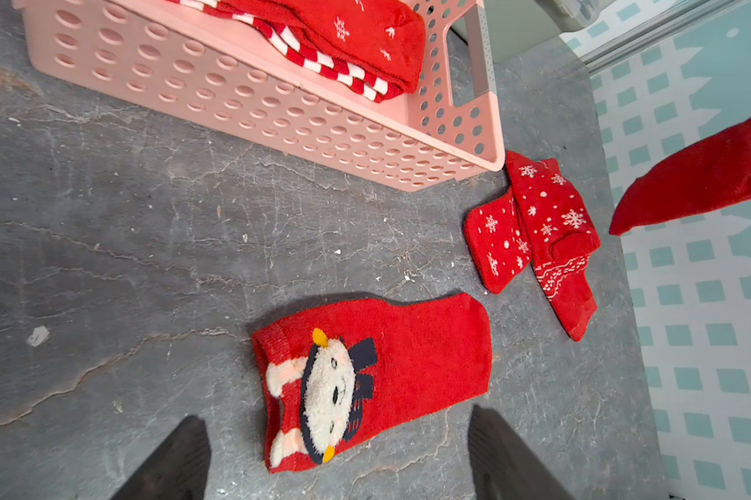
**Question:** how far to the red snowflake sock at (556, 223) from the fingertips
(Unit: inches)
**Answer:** 17.4

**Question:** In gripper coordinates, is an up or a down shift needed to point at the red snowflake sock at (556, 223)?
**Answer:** down

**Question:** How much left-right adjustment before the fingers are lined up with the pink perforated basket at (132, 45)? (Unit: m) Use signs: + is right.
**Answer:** -0.088

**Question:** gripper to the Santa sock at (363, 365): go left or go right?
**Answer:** right

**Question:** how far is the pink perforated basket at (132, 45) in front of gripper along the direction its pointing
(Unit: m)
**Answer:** 0.117

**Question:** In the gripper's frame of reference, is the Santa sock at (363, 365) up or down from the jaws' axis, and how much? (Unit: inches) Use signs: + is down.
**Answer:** 4.1

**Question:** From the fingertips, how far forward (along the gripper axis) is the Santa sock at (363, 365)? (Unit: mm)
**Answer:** 122

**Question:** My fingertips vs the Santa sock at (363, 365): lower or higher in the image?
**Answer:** lower

